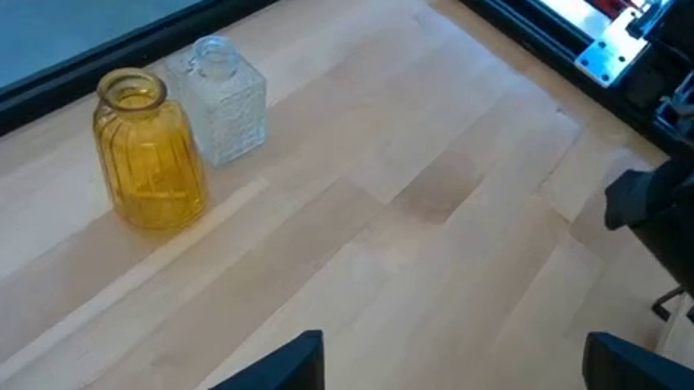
wrist image vertical delta from the gripper's centerline to the amber vase (centimeters): up: 3
the amber vase horizontal offset from tool tip (centimeters): left: 17
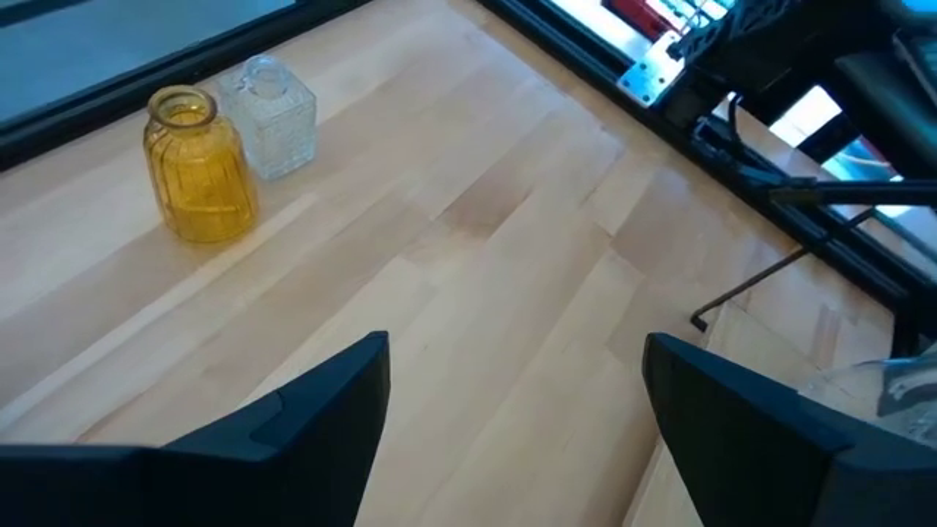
wrist image vertical delta from the gripper's centerline to the amber vase (centimeters): up: 1
the amber vase horizontal offset from tool tip (centimeters): left: 19
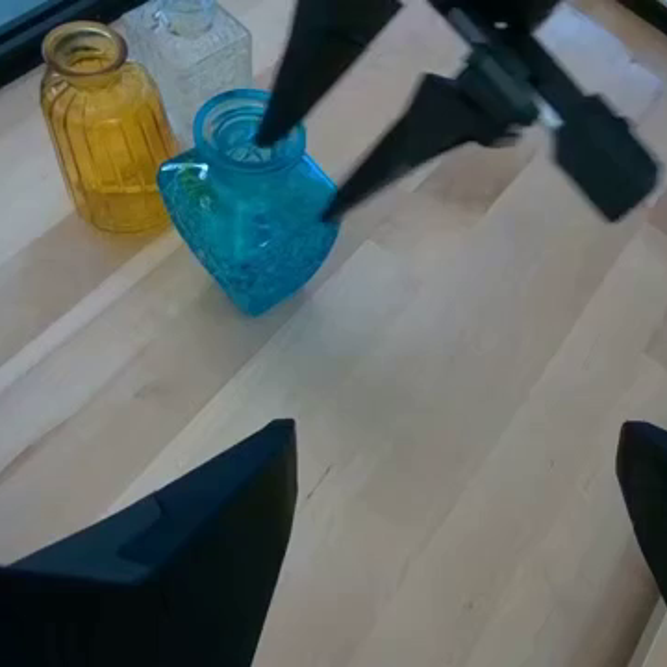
wrist image vertical delta from the gripper's centerline to the yellow vase at (102, 100) (centimeters): up: 7
the yellow vase at (102, 100) horizontal offset from tool tip (centimeters): left: 15
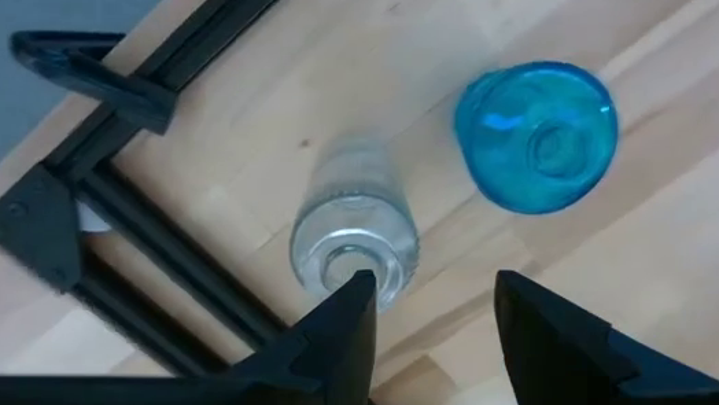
the black frame rail horizontal offset from tool tip (centimeters): left: 23
